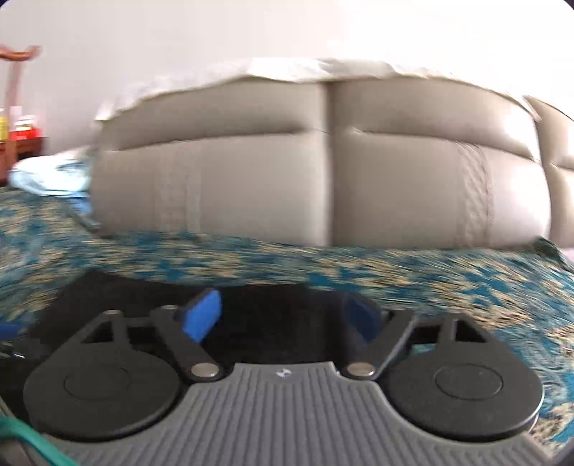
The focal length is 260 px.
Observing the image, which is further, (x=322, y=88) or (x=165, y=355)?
(x=322, y=88)

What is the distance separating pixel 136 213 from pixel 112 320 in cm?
58.9

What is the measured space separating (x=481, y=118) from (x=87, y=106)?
1500mm

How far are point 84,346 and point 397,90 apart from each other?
0.681 m

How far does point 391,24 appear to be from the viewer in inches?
22.16

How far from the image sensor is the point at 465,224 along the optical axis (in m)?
0.485

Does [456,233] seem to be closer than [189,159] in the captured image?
Yes

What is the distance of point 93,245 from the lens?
0.509 meters

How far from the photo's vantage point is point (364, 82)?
21.81 inches

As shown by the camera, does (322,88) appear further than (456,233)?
Yes

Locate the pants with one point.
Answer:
(280, 322)

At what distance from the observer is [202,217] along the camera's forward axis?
1.826ft

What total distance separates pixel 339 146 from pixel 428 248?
0.297 meters

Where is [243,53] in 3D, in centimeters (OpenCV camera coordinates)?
(-13.1, -56.6, 72.9)

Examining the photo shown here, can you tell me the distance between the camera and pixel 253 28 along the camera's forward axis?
0.695m

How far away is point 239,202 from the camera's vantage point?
0.551 m

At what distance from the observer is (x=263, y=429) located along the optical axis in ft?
0.127

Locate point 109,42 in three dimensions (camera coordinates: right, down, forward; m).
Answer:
(-0.813, -0.866, 0.818)
